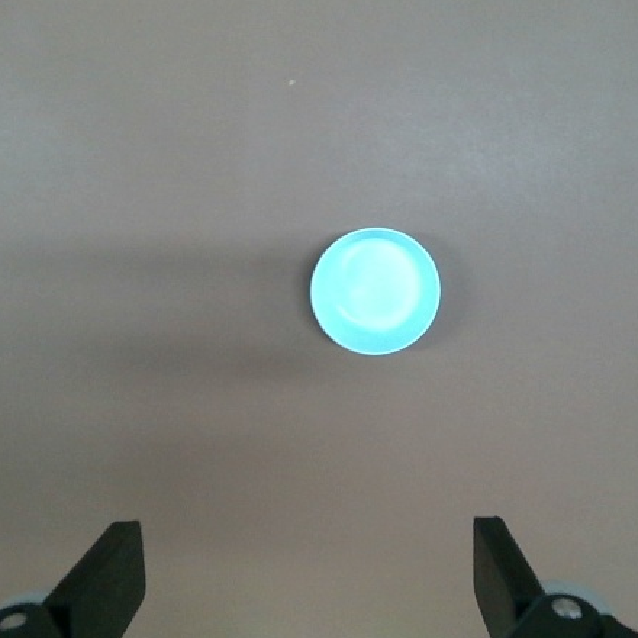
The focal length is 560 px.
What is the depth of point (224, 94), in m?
0.53
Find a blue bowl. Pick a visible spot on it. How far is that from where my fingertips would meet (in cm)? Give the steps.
Where the fingertips would meet: pixel (308, 528), depth ≈ 16.4 cm
Blue bowl: pixel (376, 289), depth ≈ 56.0 cm
Ahead = object depth - fingertip depth = 56.0 - 16.4 = 39.6 cm
Right of the fingertips ≈ 4.1 cm
Down from the fingertips ≈ -9.4 cm
Total distance = √(ahead² + right² + down²) = √(39.6² + 4.1² + (-9.4)²) = 40.9 cm
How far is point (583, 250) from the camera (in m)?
0.55
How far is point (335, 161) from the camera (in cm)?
53.8
